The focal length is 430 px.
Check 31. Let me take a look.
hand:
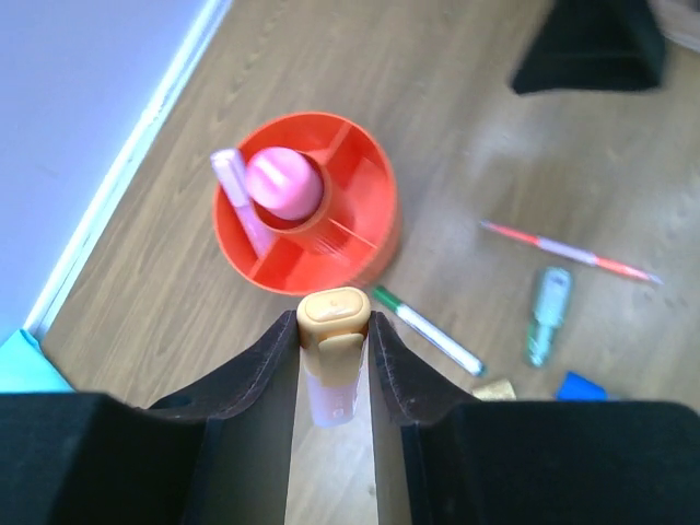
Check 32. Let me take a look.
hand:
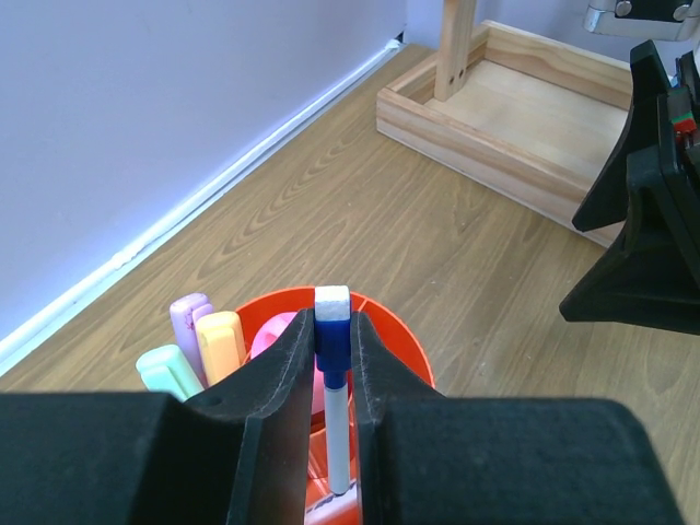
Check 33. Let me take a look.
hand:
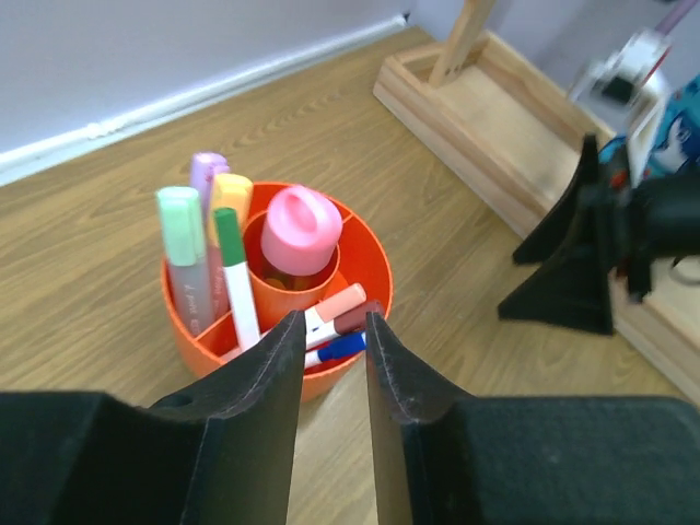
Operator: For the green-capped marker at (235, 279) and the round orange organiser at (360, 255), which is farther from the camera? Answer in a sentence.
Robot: The round orange organiser, it's more distant.
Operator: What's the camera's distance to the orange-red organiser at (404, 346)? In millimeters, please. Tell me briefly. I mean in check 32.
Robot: Around 271 millimetres.
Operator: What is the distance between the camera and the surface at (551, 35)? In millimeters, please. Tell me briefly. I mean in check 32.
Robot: 586 millimetres from the camera.
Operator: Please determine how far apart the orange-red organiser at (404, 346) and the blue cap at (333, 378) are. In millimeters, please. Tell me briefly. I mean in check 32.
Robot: Just about 126 millimetres.
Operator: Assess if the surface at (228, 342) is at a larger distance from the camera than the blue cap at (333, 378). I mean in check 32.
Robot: Yes.
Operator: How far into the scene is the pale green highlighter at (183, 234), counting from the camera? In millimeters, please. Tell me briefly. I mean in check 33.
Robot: Around 245 millimetres.
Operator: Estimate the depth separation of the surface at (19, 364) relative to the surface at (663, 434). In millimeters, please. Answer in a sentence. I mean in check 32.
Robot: My estimate is 57 millimetres.
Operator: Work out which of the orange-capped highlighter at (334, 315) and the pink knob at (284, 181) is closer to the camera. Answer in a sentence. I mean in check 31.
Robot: Pretty sure it's the orange-capped highlighter.
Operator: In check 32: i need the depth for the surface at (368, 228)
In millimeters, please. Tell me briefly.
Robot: About 441 millimetres.
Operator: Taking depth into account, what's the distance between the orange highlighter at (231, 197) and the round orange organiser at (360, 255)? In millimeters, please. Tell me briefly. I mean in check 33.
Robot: Roughly 115 millimetres.
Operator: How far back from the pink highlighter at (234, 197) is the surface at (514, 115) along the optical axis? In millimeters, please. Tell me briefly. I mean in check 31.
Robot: Looks like 68 millimetres.
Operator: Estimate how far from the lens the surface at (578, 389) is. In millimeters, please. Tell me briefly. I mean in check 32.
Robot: Approximately 333 millimetres.
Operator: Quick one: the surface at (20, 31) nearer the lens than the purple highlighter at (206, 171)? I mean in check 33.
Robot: No.
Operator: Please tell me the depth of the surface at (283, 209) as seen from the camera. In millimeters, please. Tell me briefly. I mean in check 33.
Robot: Around 228 millimetres.
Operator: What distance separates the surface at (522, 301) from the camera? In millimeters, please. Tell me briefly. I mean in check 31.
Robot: Around 381 millimetres.
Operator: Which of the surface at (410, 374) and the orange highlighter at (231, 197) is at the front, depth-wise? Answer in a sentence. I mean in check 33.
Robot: The surface at (410, 374) is nearer the lens.
